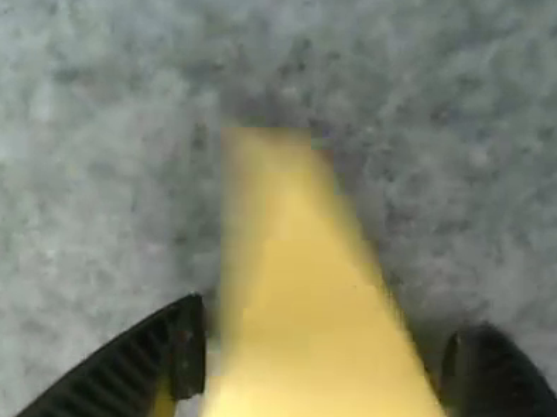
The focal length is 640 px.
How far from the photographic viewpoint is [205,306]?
0.395 feet

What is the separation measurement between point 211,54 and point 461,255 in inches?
2.23

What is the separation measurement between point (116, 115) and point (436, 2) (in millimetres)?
58

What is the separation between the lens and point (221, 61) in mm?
110

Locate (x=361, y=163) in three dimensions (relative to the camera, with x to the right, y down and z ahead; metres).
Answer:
(0.015, -0.008, 0.113)

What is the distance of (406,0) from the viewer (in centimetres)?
10.6

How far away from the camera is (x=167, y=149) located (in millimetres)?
114

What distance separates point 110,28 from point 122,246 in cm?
3.9

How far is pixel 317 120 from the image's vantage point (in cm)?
11.2

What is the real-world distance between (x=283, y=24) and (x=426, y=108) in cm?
2.8

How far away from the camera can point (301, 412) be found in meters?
0.116

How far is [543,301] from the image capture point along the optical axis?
116 mm

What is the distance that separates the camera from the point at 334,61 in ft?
0.358

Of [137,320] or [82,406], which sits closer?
[82,406]

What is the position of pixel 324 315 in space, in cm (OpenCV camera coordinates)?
(0.8, 1.9, 11.0)

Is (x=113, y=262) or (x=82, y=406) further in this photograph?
(x=113, y=262)
